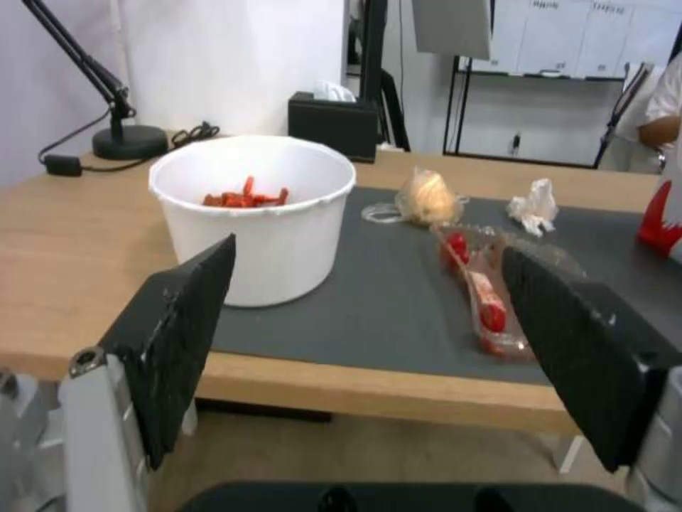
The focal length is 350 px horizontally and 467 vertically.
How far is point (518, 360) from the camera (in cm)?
33.5
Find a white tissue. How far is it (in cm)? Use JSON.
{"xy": [536, 210], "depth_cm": 55.5}
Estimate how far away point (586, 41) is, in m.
2.687
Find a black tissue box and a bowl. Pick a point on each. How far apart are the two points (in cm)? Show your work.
Black tissue box: pixel (342, 125), depth ≈ 75.1 cm
Bowl: pixel (288, 242), depth ≈ 33.6 cm
Gap across the image ≈ 20.9 cm
Depth gap = 75.1 - 33.6 = 41.5 cm
Distance = sqrt(gap across the image^2 + depth gap^2) = sqrt(20.9^2 + 41.5^2) = 46.5 cm
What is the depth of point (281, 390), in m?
0.309
